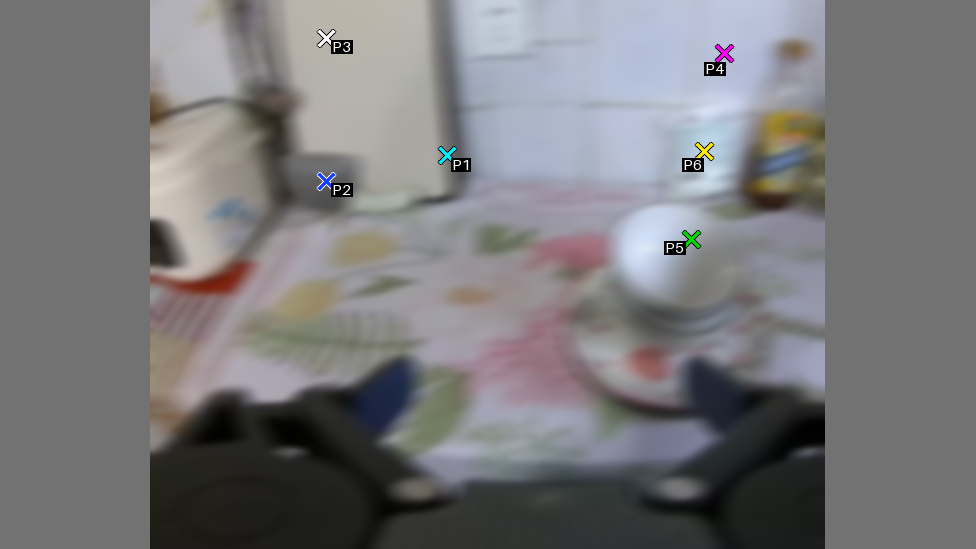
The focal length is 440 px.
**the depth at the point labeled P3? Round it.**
Approximately 56 cm.

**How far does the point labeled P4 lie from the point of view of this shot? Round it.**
Somewhere near 50 cm.

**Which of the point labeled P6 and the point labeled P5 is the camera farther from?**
It would be the point labeled P6.

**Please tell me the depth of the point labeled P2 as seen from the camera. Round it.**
67 cm.

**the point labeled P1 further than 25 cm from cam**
Yes

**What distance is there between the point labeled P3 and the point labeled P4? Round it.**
Close to 57 cm.

